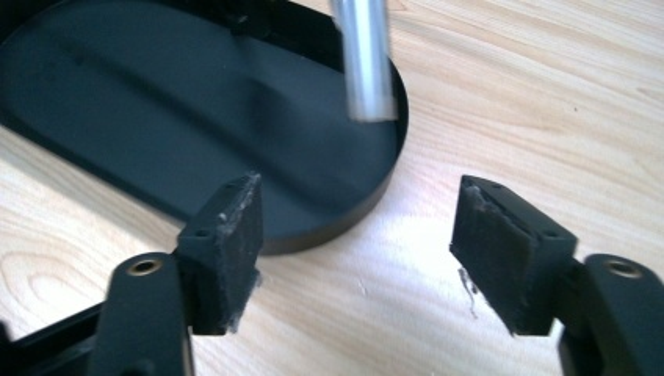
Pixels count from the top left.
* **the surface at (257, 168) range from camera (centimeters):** 19.7
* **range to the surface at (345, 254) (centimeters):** 17.7
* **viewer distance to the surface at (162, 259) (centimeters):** 7.0
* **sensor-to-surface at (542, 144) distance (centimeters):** 21.0
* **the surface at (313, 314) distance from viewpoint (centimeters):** 16.4
